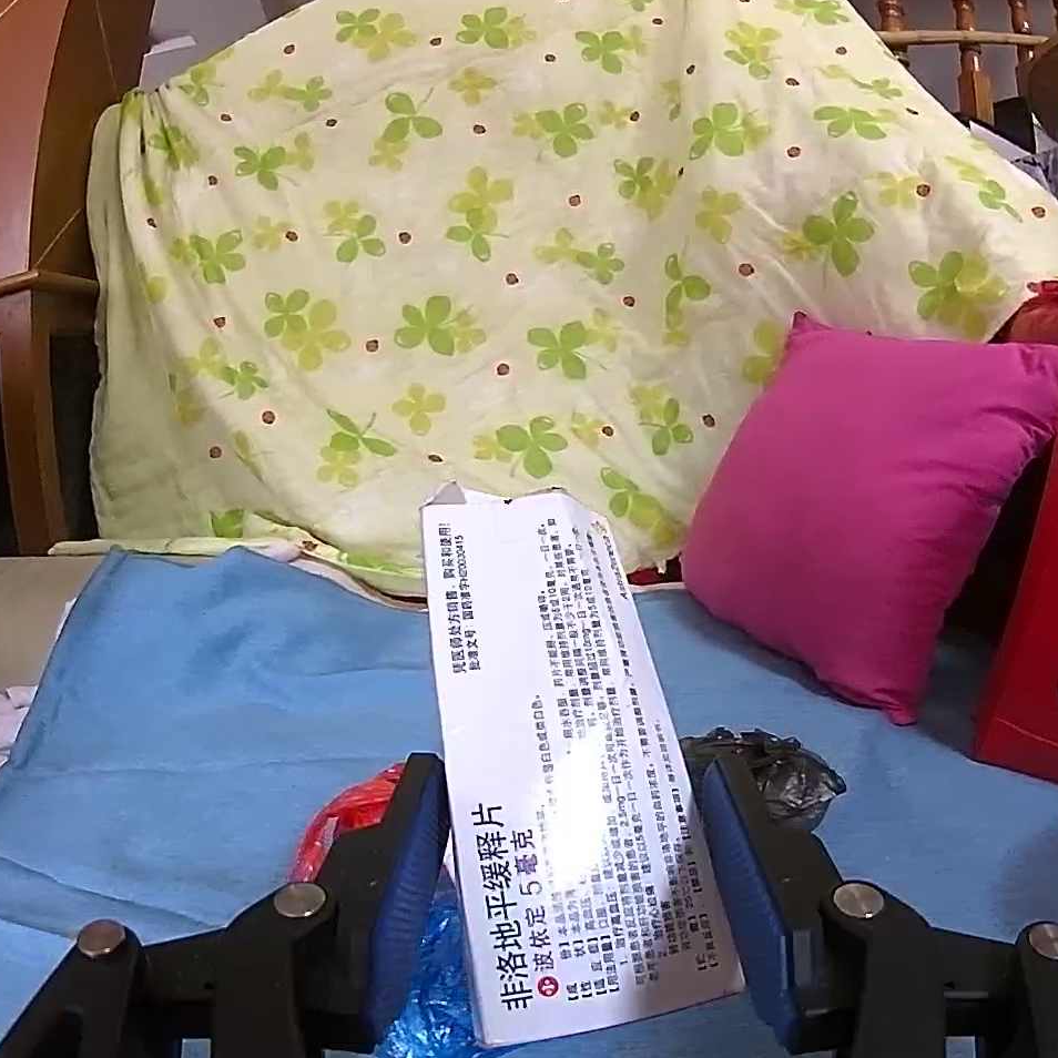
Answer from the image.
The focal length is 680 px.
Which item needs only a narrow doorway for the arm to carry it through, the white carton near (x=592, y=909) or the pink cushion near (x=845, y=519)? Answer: The white carton
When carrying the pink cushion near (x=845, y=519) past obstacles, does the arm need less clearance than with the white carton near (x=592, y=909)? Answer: No
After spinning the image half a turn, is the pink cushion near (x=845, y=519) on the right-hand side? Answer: No
